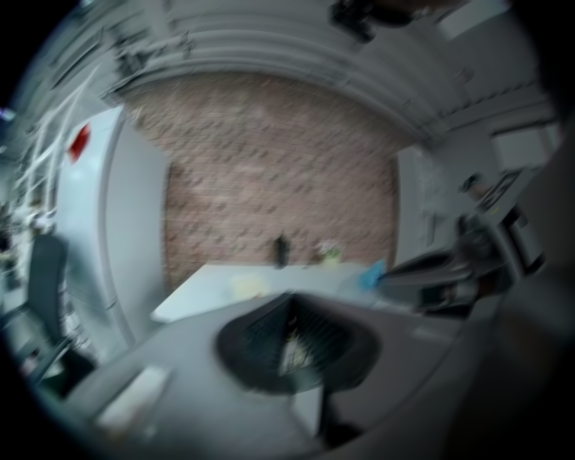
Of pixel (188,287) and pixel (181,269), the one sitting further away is pixel (181,269).
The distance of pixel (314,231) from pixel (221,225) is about 69 cm.
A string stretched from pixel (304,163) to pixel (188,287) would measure 107 cm.
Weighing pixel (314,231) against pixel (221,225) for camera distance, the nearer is pixel (221,225).
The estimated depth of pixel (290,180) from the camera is 97 cm.
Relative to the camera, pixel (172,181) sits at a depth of 77 cm.
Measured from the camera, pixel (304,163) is 98 cm away.
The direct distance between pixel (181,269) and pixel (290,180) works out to 104 cm.
